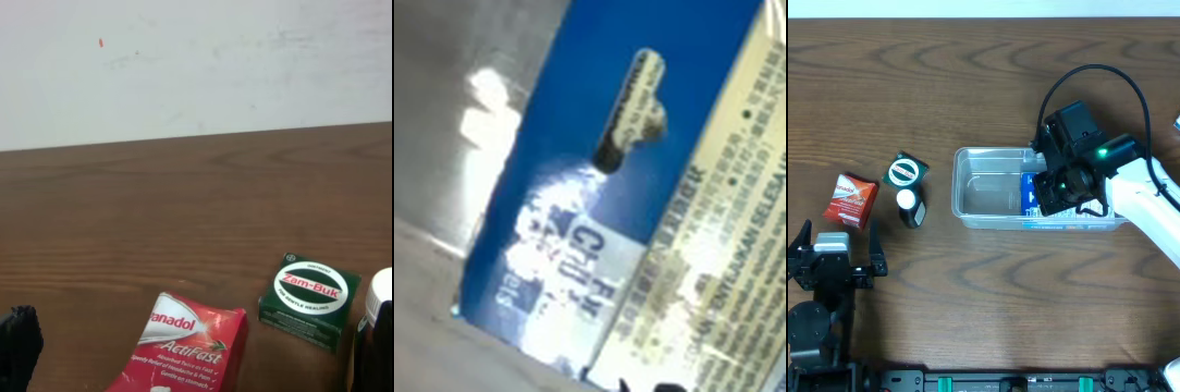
From where the picture was taken, the spot at (489, 46) is about 17.8 cm away.
The picture puts the spot at (593, 369) at a depth of 15.3 cm.
The segment joining the spot at (575, 119) and the spot at (599, 312) has a length of 3.3 cm.
